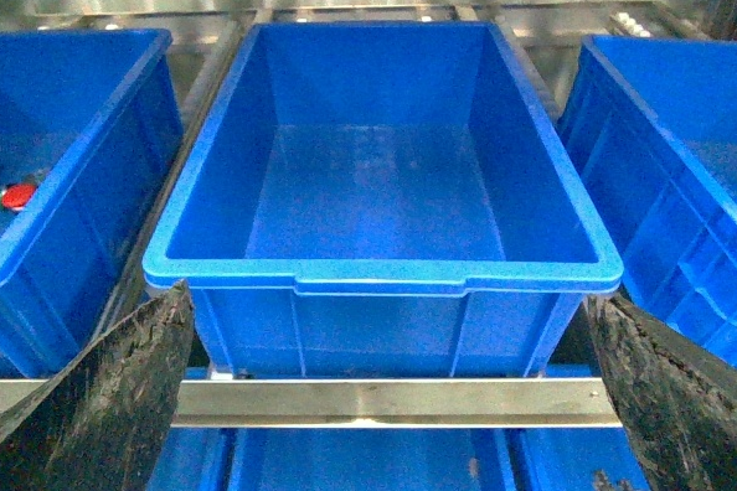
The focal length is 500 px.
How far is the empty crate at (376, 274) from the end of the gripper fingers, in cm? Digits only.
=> 24.7
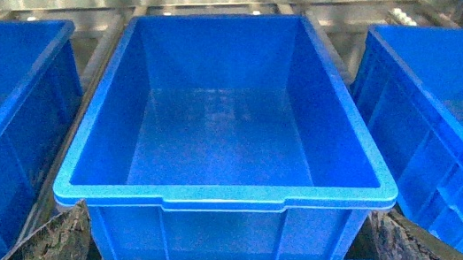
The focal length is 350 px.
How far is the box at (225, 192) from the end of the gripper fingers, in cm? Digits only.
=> 25.0
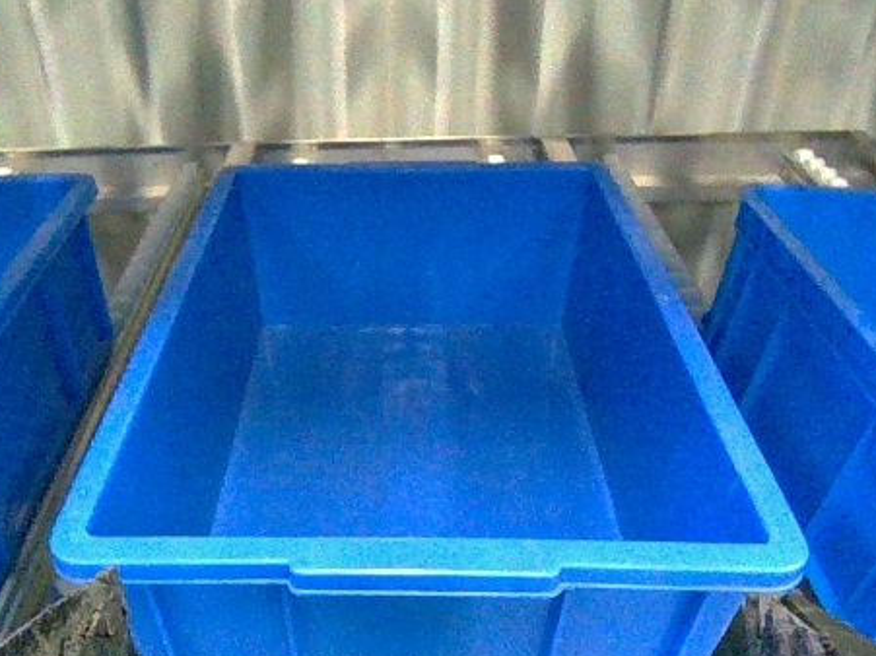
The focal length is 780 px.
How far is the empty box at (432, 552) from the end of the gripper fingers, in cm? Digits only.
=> 25.1
